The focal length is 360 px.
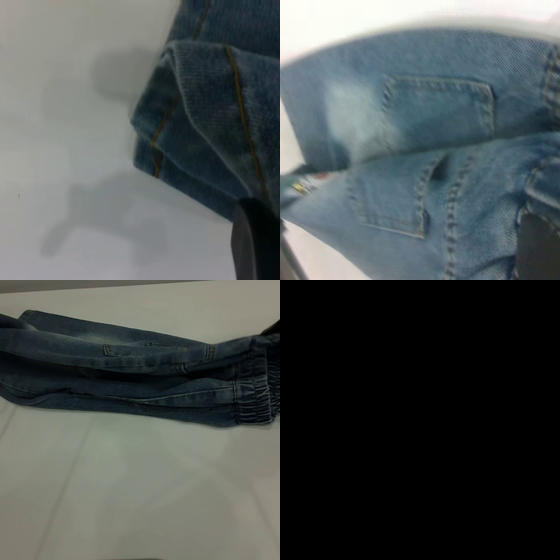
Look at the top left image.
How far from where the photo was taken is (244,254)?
0.11 m

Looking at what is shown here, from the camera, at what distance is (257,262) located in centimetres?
8.9

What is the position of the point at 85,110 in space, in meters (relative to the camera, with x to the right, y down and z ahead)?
(-0.034, -0.018, 0.218)

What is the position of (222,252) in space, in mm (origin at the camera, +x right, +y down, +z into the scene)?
(46, 63, 201)

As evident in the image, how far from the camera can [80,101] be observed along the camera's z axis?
0.718 ft

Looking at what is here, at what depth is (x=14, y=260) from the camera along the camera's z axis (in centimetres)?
22.6

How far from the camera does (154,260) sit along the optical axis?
0.21 m

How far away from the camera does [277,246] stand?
96mm

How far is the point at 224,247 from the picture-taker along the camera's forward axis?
20.1cm

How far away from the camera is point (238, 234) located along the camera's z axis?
12.0 cm

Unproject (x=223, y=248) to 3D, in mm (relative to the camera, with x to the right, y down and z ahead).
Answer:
(46, 61, 201)

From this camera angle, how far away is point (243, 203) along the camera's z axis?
123 millimetres
